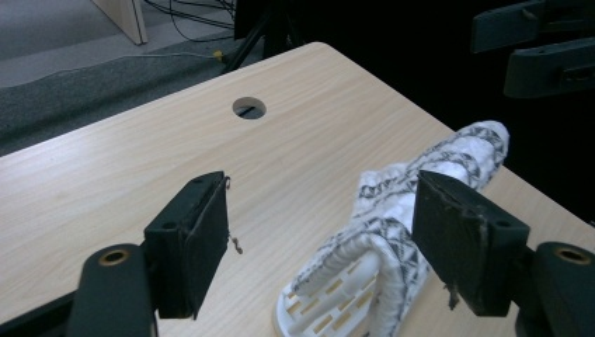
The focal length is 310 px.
Report the depth value at point [96, 21]. Report lengths in m. Tell me briefly.
About 1.537 metres.
Could you tell me how far apart point [237, 108] and point [564, 79] really are? Report lengths in m. Tell me briefly.
Somewhere around 0.383 metres.
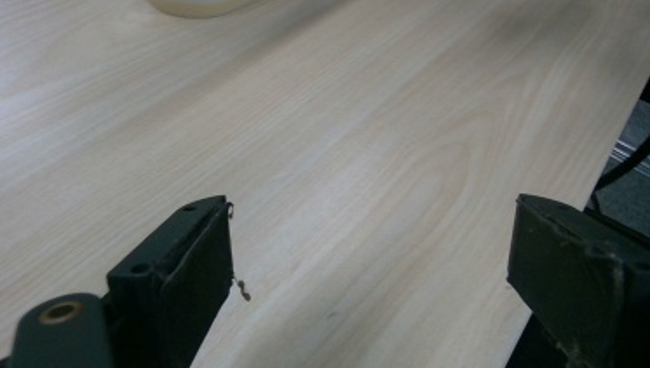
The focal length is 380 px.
Report the depth value at point [384, 124]. Report lengths in m. Tell me briefly.
About 0.192 metres.
Could you tell me how far apart point [384, 124] and point [251, 103] really are? Report lengths in m. Tell me briefly.
Somewhere around 0.068 metres.
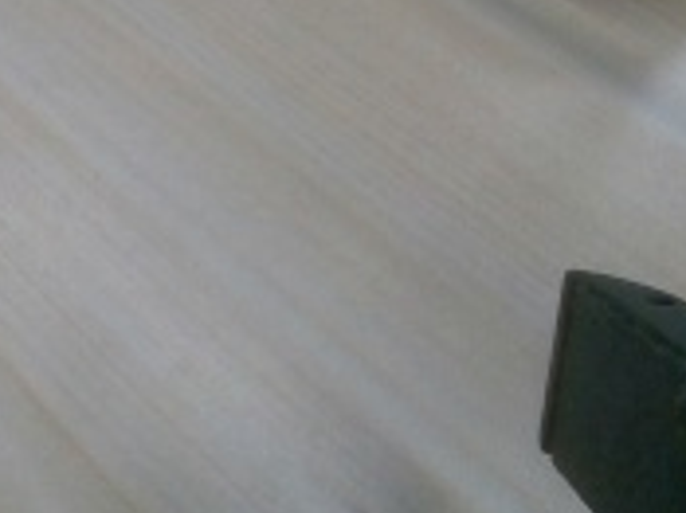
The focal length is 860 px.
Report the depth value at point [460, 154]. Report lengths in m. Tell me briefly.
About 0.164 metres.
Could you tell me how far apart point [17, 291] and point [272, 279] really are? Report lengths in m. Tell me briefly.
Somewhere around 0.043 metres.
